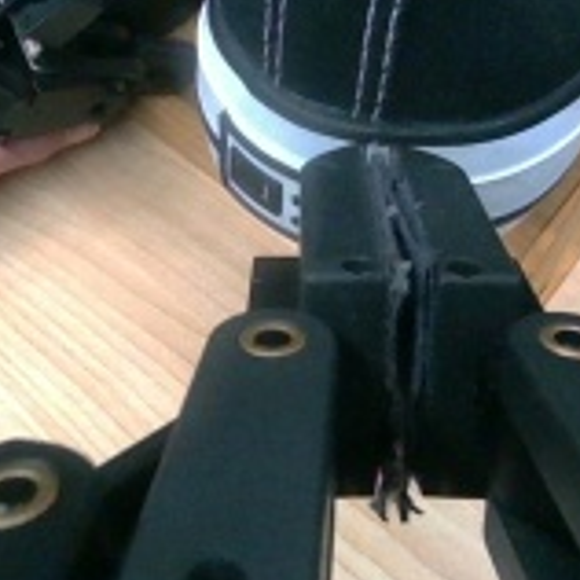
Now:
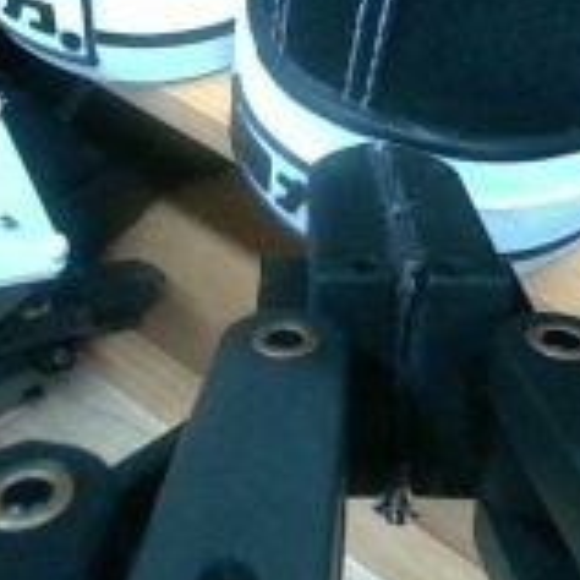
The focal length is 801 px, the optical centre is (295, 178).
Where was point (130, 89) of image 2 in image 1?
out of view
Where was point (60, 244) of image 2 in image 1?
out of view
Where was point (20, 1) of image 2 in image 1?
out of view
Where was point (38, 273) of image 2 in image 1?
out of view
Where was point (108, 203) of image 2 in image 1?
out of view
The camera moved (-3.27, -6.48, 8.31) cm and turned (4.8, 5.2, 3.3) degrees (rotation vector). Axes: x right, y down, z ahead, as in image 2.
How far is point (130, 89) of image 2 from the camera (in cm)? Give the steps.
Same point in image 1: out of view, so can't triangulate
Depth ~ 15.6 cm
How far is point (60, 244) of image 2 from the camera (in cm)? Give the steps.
Same point in image 1: out of view, so can't triangulate
Depth ~ 20.9 cm
